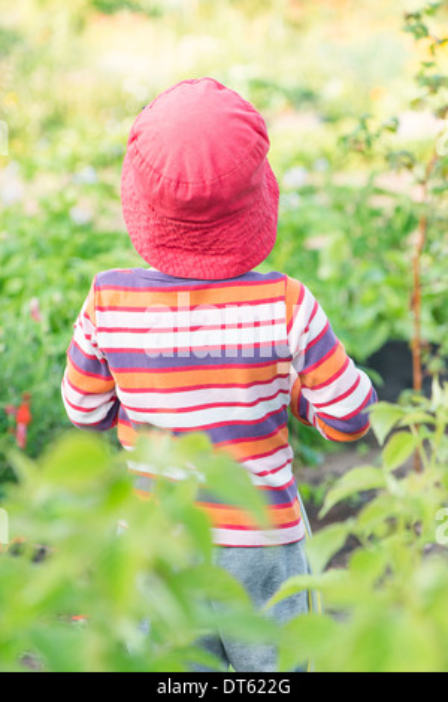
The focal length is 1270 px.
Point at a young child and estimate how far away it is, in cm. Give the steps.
Location: (215, 333)
Opposite edges: (170, 91), (274, 669)
Size in pixels = √((274 − 170)² + (669 − 91)²) = 587 px
Real size ≈ 74.5 cm
Depth = focal length × real size ÷ size in pixels = 1270 × 74.5 ÷ 587 = 161.2 cm
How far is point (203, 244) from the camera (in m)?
1.585
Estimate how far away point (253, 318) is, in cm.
159.7
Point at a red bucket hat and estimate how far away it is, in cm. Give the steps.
Location: (200, 182)
Opposite edges: (190, 81), (208, 278)
Size in pixels = √((208 − 190)² + (278 − 81)²) = 198 px
Real size ≈ 24.2 cm
Depth = focal length × real size ÷ size in pixels = 1270 × 24.2 ÷ 198 = 155.2 cm
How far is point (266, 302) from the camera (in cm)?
159.4
